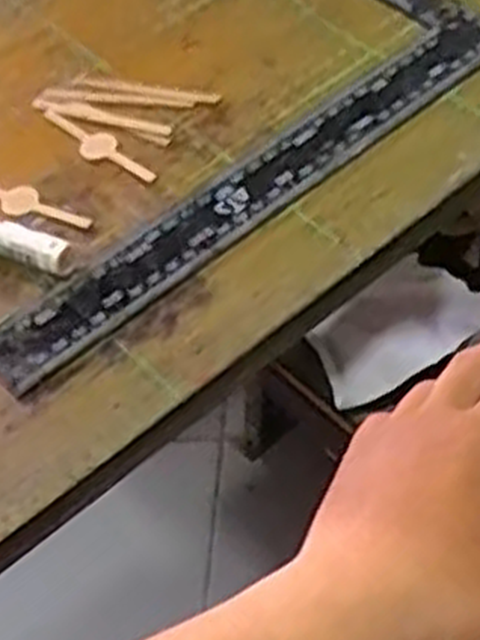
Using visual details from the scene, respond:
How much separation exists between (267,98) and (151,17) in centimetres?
10.3

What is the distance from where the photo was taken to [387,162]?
1.596 feet

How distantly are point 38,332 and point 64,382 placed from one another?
0.030 metres

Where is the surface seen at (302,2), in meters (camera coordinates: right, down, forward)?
(0.035, -0.173, 0.575)

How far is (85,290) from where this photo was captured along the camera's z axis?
459 mm

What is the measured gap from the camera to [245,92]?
53.0cm

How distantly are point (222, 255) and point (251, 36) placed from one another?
0.505 ft

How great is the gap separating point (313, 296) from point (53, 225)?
132mm

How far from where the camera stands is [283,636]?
299 mm

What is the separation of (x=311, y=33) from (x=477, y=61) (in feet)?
0.296

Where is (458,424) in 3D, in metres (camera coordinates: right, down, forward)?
(0.071, 0.034, 0.331)

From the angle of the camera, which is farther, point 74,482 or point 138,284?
point 138,284

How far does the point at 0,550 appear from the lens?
390 millimetres

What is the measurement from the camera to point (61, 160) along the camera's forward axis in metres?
0.514

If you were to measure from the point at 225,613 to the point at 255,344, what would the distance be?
0.144 metres

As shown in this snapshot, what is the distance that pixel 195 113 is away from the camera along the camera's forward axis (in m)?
0.523

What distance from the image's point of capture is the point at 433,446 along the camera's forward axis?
331 millimetres

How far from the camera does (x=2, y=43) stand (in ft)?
1.917

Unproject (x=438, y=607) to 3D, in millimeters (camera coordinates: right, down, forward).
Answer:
(59, 86, 299)
